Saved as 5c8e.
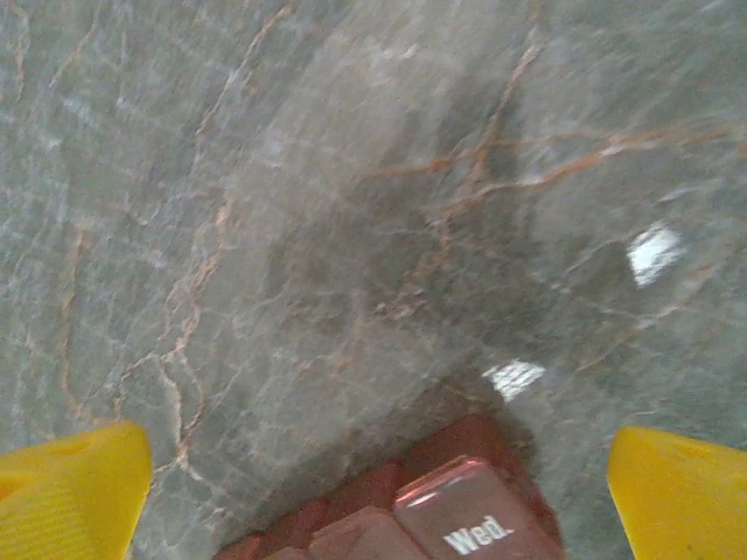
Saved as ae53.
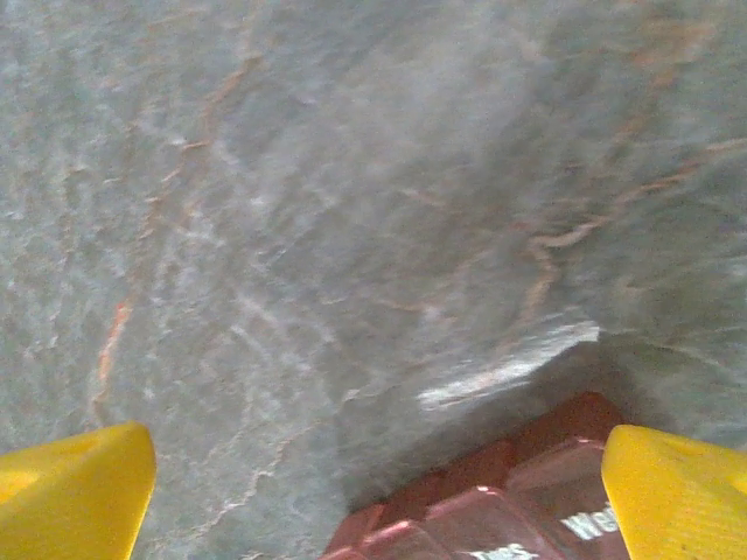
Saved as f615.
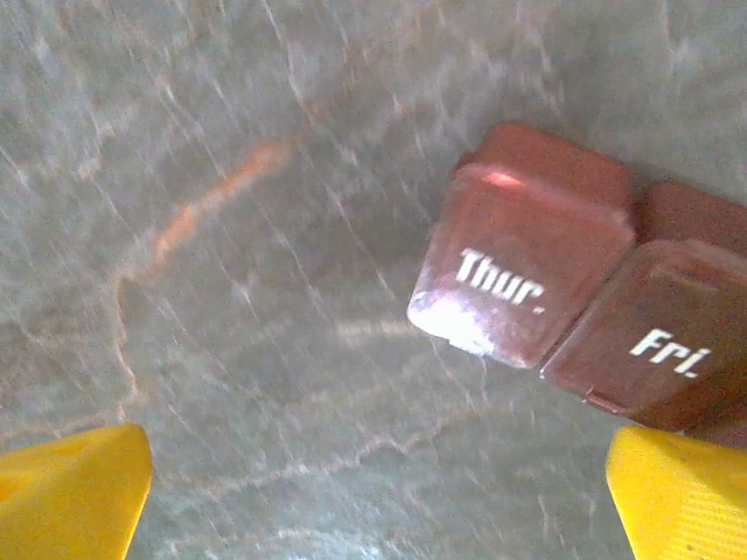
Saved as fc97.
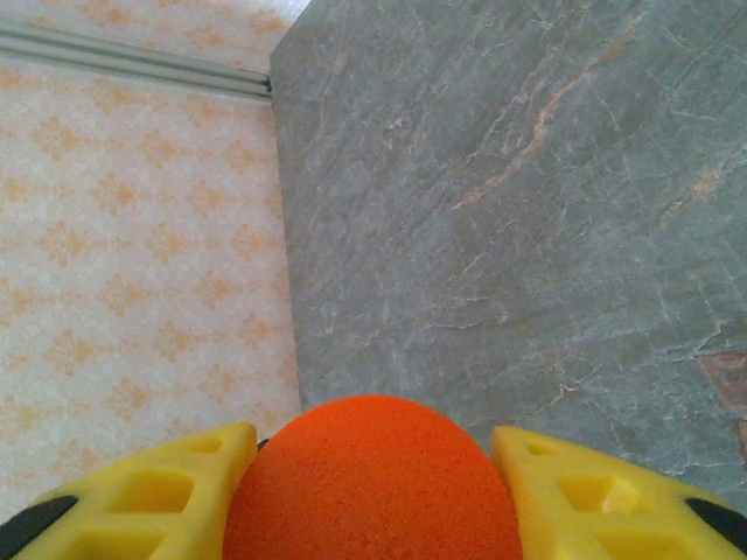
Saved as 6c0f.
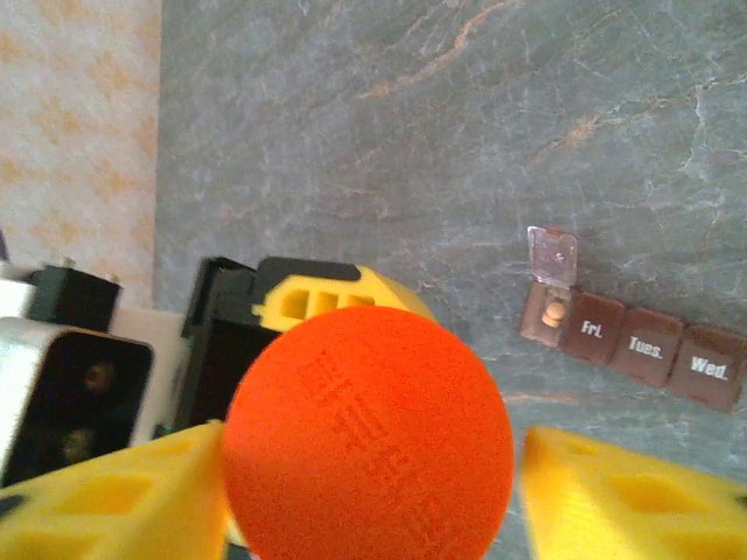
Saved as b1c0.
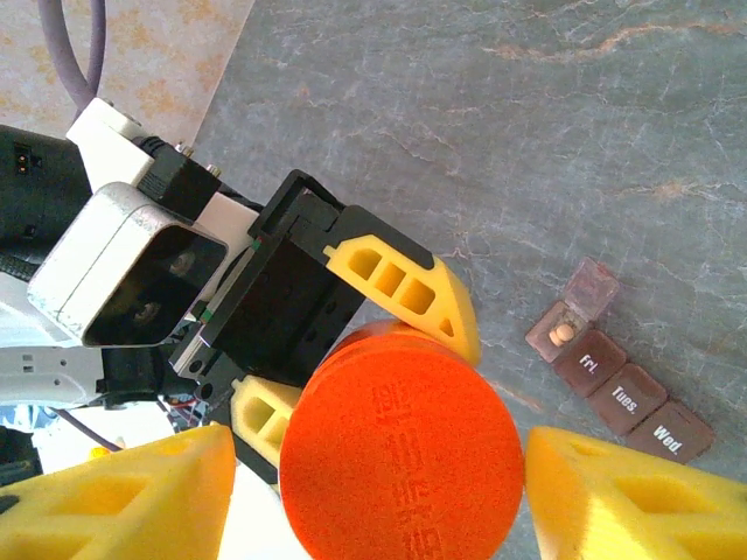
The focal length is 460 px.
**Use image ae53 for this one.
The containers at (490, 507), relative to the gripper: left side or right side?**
right

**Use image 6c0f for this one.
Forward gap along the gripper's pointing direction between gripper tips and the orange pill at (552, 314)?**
0.176 m

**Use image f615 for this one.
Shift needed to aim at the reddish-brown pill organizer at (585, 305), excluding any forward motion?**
right: 0.036 m and up: 0.033 m

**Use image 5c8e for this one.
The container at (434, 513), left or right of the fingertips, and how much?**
right: 0.014 m

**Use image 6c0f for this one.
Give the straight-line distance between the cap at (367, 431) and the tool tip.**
0.020 m

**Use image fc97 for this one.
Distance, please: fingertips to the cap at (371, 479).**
0.020 m

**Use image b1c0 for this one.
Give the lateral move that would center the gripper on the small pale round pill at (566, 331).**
right: 0.125 m

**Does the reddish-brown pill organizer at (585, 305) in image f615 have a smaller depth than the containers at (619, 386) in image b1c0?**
yep

